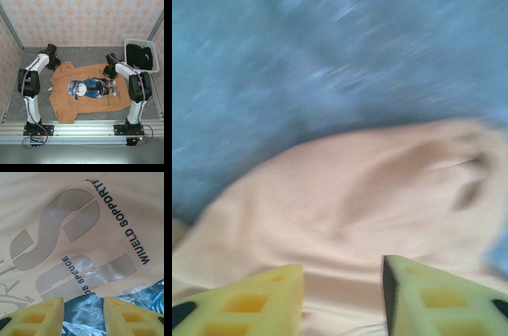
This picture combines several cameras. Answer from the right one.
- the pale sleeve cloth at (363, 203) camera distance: 0.161 meters
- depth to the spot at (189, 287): 0.146 meters
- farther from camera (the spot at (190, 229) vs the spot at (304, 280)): The spot at (304, 280)
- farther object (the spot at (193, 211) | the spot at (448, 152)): The spot at (448, 152)
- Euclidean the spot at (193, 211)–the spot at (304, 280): 0.076 meters
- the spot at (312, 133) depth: 0.141 meters
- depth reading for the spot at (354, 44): 0.134 meters
